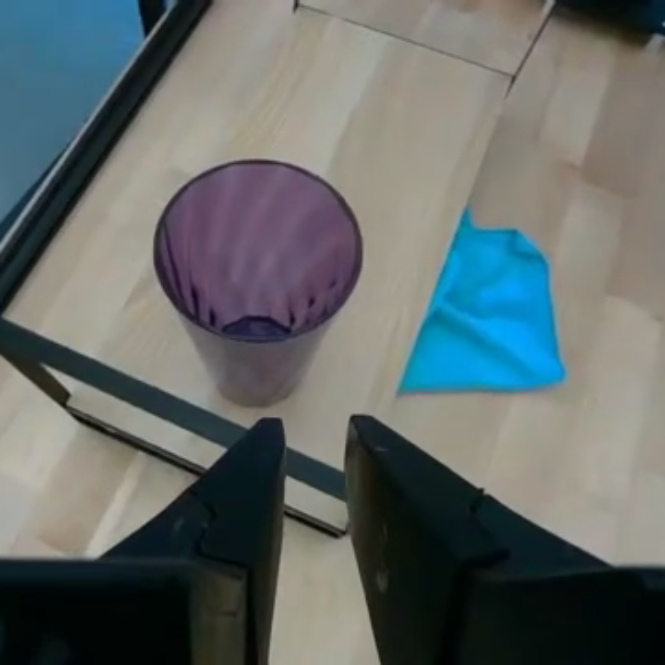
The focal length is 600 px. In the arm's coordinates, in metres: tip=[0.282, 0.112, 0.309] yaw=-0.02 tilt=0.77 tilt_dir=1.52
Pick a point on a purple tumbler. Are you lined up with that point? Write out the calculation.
Purple tumbler: at (259, 242)
Going straight down, the gripper lands at: (268, 562)
Gap right in the image: about -0.008 m
Gap up in the image: about 0.147 m
Image right, in the arm's axes = (cos(yaw), sin(yaw)) = (cos(-0.02), sin(-0.02)) = (1.000, -0.020)
Image up, in the arm's axes = (-sin(yaw), cos(yaw)) = (0.020, 1.000)
Move = gap right * image right + gap up * image up = -0.008 * (1.000, -0.020) + 0.147 * (0.020, 1.000) = (-0.005, 0.147) m
New position = tip + move = (0.282, 0.112) + (-0.005, 0.147) = (0.277, 0.259) m
Distance to move = sqrt((-0.005)^2 + 0.147^2) = 0.147 m
Lined up (within 0.02 m)? 0.147 >= 0.02, so no
